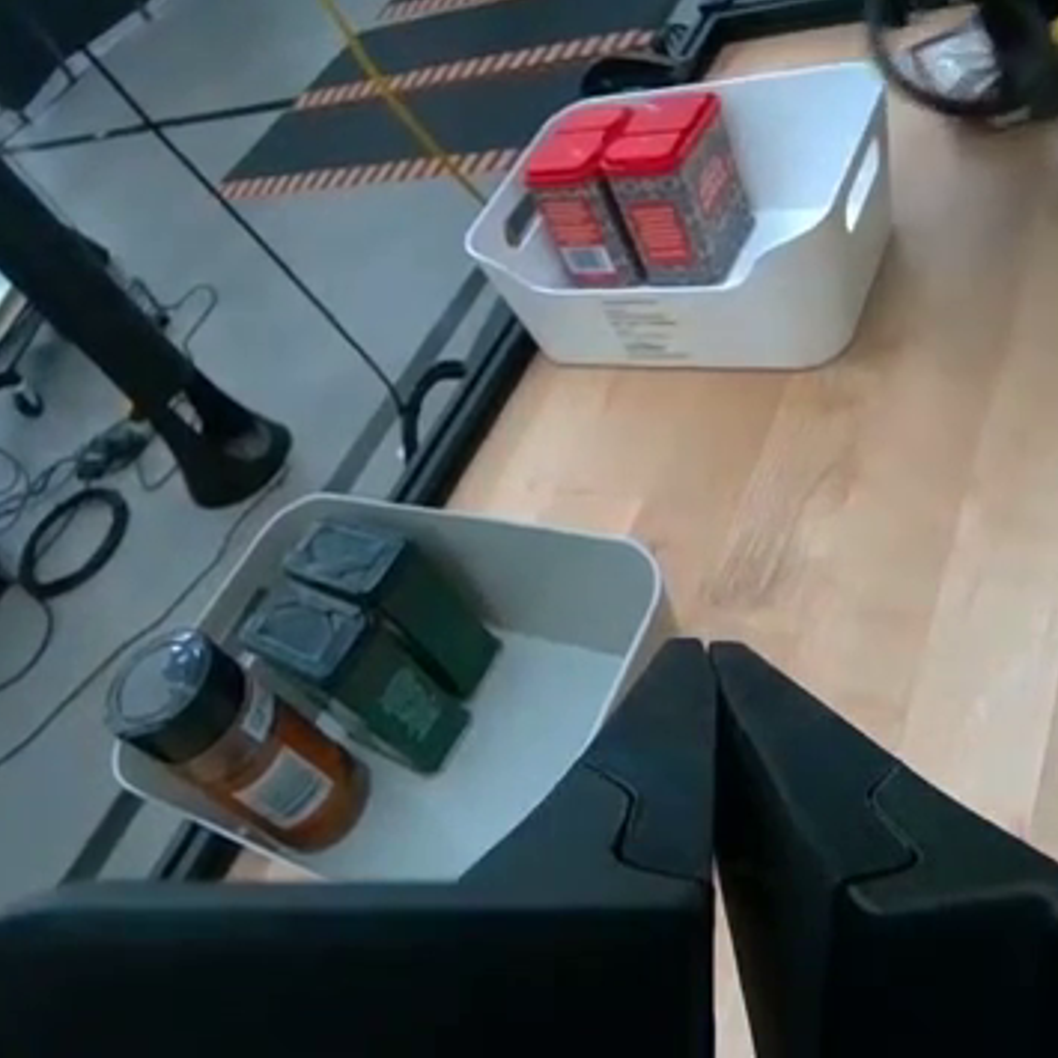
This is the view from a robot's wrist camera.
Operator: If the image is split into two equal columns numbered 0 and 1 from the right, which holds the jar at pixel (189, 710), column 0 or column 1?
A: column 0
B: column 1
Robot: B
Operator: If the jar were pushed directly toward the centre of the photo, which way would it move in the image, left or right?
A: right
B: left
Robot: A
